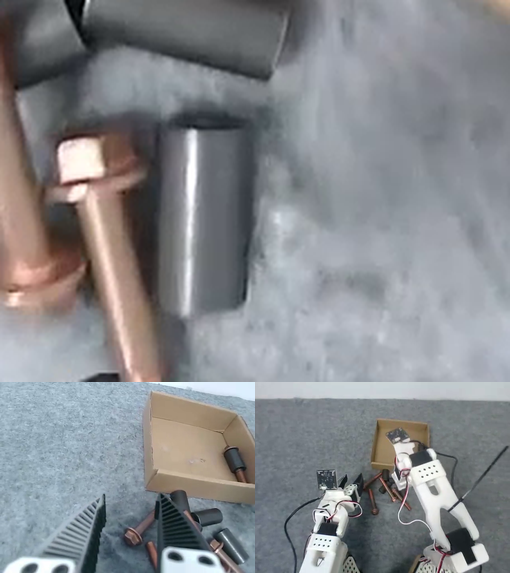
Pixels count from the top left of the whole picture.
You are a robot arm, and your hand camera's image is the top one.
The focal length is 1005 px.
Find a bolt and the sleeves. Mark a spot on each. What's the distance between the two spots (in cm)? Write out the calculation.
Bolt: at (114, 259), depth ≈ 18.9 cm
Sleeves: at (202, 215), depth ≈ 18.7 cm
Offset across the image ≈ 1.8 cm
Depth offset = 18.9 - 18.7 = 0.2 cm
Distance = sqrt(offset across the image^2 + depth offset^2) = sqrt(1.8^2 + 0.2^2) = 1.8 cm
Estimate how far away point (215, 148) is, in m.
0.184
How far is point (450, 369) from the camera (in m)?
0.207
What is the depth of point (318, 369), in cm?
20.7
